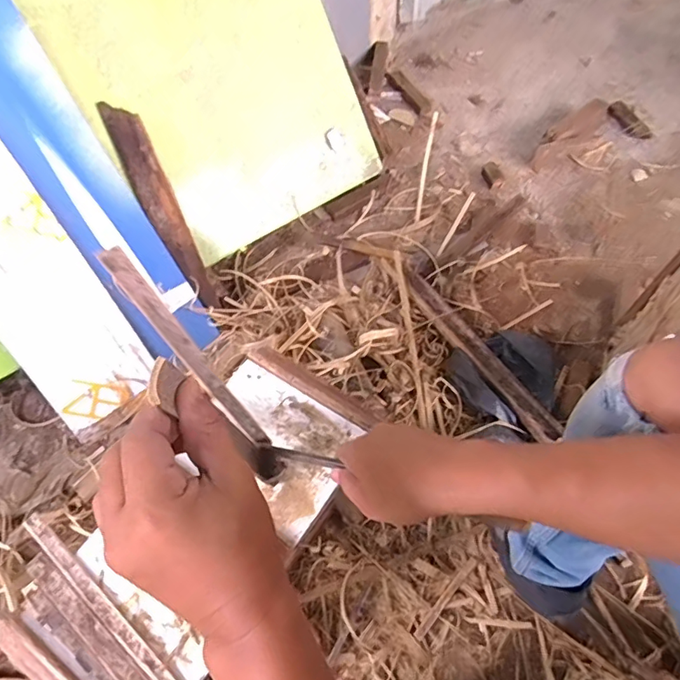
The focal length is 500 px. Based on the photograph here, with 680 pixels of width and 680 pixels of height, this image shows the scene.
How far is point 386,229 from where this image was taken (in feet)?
3.539

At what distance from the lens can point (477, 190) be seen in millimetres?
1126

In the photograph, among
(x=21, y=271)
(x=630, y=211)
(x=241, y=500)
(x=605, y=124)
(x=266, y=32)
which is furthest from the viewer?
(x=605, y=124)

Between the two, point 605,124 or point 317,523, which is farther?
point 605,124

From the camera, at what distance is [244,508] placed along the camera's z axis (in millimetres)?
252

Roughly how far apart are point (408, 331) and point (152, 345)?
1.490 ft

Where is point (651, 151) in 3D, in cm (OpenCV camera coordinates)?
(73.2, -44.2, 118.9)

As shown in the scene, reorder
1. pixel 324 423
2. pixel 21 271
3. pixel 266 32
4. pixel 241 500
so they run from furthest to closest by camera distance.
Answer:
pixel 266 32 > pixel 21 271 > pixel 324 423 > pixel 241 500

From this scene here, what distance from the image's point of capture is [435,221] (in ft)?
3.537

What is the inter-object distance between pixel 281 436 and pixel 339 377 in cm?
29.9

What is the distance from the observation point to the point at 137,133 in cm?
82.5

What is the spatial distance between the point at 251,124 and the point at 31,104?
0.345 metres

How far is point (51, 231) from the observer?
81.5 centimetres

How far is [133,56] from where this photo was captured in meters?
0.838

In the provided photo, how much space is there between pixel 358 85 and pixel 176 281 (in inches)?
28.29

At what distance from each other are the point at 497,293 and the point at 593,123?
0.528 metres

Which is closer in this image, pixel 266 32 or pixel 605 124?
pixel 266 32

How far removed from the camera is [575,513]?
0.313 m

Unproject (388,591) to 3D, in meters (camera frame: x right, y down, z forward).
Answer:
(0.072, 0.371, 0.722)

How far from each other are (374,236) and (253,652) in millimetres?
907

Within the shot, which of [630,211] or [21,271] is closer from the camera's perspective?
[21,271]

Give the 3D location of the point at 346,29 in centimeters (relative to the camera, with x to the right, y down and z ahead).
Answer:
(1.7, -77.4, 128.1)

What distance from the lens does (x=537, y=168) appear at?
115.7 cm
